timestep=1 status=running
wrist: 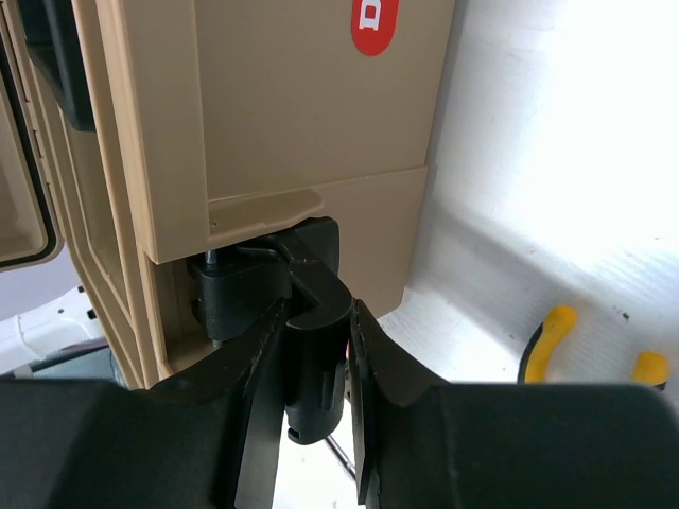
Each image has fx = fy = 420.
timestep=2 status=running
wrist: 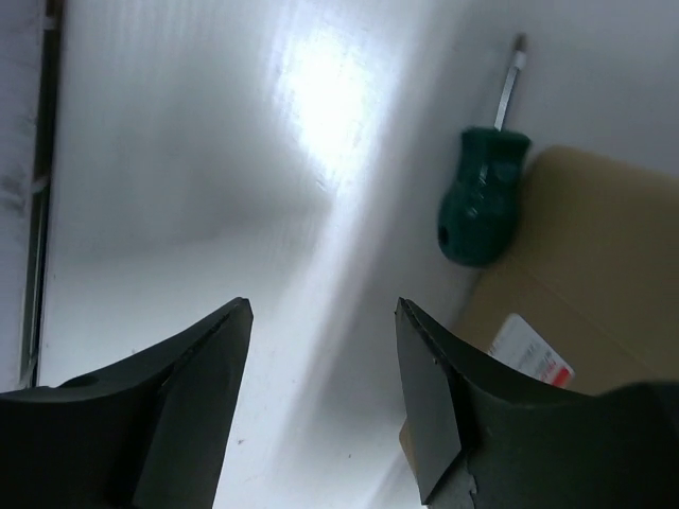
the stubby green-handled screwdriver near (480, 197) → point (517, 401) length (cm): 12.7
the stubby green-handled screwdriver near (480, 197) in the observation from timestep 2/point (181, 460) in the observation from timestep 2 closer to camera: point (181, 460) in the observation from timestep 2
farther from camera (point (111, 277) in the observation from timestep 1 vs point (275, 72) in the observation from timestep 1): point (111, 277) in the observation from timestep 1
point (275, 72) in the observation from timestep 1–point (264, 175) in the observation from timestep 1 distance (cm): 3.8
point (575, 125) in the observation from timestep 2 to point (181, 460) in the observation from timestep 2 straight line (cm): 21.4
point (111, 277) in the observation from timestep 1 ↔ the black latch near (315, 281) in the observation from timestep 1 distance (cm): 21.6
